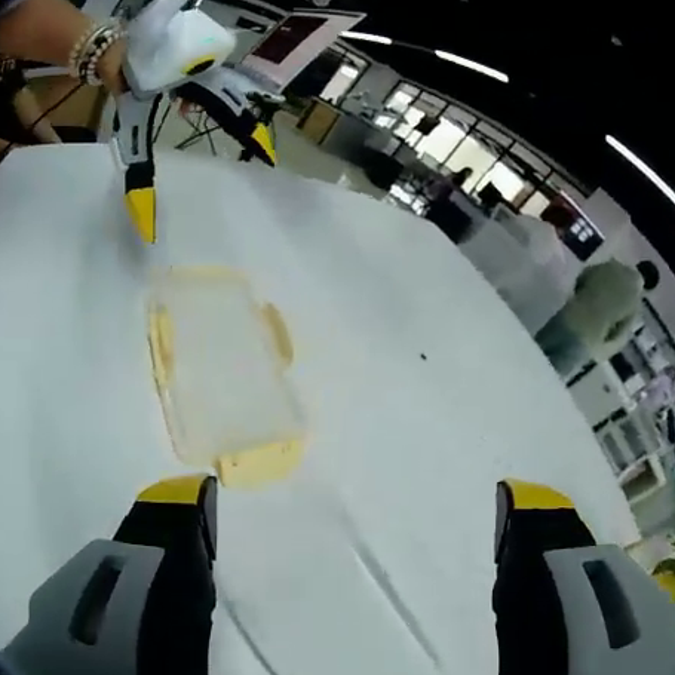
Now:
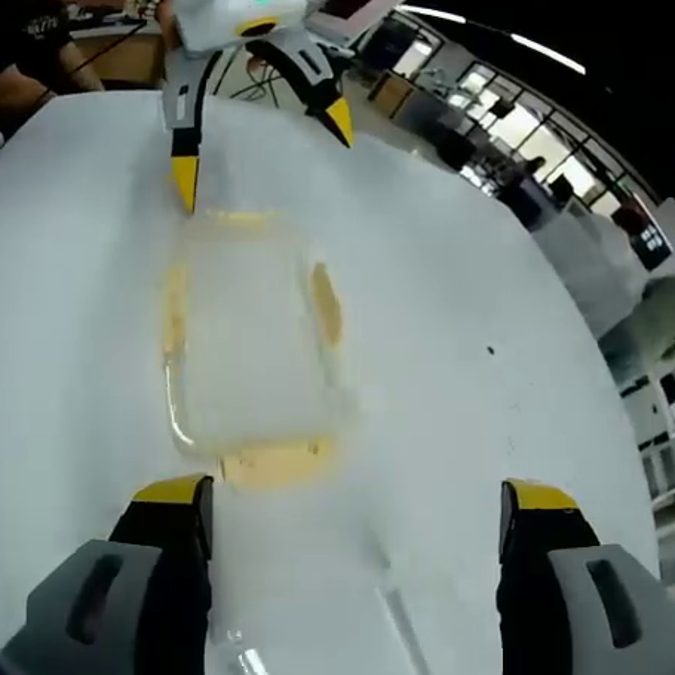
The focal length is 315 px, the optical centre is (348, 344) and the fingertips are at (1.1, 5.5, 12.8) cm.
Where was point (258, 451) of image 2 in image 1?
[241, 454]
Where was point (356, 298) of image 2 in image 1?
[302, 323]
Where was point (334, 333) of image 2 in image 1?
[288, 353]
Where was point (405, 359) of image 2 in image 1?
[352, 372]
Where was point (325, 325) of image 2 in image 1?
[280, 349]
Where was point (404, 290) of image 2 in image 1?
[343, 315]
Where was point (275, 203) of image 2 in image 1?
[223, 252]
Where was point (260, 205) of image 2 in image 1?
[210, 254]
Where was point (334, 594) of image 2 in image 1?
[322, 570]
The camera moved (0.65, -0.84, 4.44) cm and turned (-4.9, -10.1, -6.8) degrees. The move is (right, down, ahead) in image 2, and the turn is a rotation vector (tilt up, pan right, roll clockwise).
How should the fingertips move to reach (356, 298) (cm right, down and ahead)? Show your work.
In image 1: (302, 323)
Lens distortion: small
Without the rotation = (302, 323) rotated by (4.9, 10.1, 6.8) degrees = (362, 294)
Disparity in x = 362 − 356 = 6 px, too small to triangulate
Depth ≈ 26.2 cm
Right of the camera = (x − centre x) × depth / focal length = (356 − 348) × 26.2 / 315 = 0.7 cm
Down from the camera = (y − centre y) × depth / focal length = (298 − 344) × 26.2 / 315 = -3.8 cm
Offset = (right, down, depth) − fingertips = (0.7, -3.8, 26.2) − (1.1, 5.5, 12.8) = (-0.4, -9.3, 13.4) cm
Between the fingers? no
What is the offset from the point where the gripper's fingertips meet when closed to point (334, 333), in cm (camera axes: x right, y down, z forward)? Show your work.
In image 1: (288, 353)
Lens distortion: too large to triangulate
Depth ≈ 20.0 cm
Right of the camera = (x − centre x) × depth / focal length = (334 − 348) × 20.0 / 315 = -0.9 cm
Down from the camera = (y − centre y) × depth / focal length = (333 − 344) × 20.0 / 315 = -0.7 cm
Offset = (right, down, depth) − fingertips = (-0.9, -0.7, 20.0) − (1.1, 5.5, 12.8) = (-2.0, -6.2, 7.2) cm
Between the fingers? no
